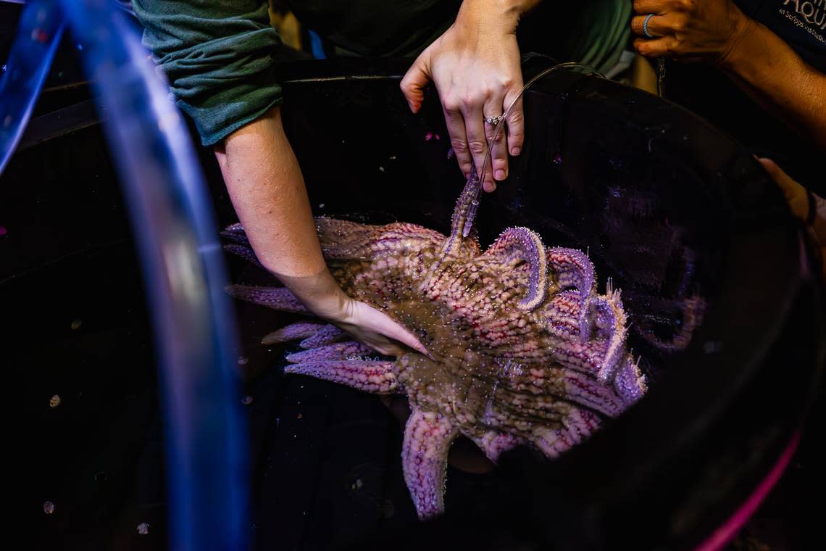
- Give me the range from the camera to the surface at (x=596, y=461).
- roughly 35.7 centimetres
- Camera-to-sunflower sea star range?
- roughly 68.5 centimetres
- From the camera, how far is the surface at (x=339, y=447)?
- roughly 66.0 centimetres
